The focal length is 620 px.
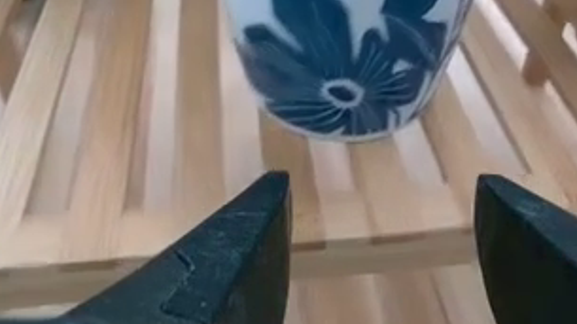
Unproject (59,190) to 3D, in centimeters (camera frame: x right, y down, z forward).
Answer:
(-6.9, 0.8, 19.0)

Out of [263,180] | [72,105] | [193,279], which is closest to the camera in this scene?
[193,279]

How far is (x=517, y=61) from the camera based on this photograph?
0.23 metres

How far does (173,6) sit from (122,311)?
0.22 m

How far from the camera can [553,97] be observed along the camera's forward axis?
21.8 centimetres

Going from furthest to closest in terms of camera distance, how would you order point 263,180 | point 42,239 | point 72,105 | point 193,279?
point 72,105 → point 42,239 → point 263,180 → point 193,279

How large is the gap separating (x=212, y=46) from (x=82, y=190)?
0.08 m

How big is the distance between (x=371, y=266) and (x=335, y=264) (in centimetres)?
1.1

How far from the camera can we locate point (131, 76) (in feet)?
0.74

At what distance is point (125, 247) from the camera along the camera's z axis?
6.79 inches

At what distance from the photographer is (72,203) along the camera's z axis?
184 millimetres

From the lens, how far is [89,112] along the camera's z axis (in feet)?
0.69

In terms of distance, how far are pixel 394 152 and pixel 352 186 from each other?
0.79 inches

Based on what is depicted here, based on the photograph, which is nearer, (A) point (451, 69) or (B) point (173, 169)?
(B) point (173, 169)

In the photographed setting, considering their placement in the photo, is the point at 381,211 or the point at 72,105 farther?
the point at 72,105

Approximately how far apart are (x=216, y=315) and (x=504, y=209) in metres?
0.05

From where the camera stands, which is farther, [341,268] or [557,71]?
[557,71]

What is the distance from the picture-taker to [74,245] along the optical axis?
172mm

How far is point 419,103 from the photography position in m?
0.20

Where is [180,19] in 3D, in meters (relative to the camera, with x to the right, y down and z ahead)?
(-0.044, -0.059, 0.251)

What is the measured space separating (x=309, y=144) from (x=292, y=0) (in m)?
0.06

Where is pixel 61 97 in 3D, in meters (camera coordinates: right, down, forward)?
(-0.080, -0.023, 0.220)

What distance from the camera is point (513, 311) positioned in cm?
9.0
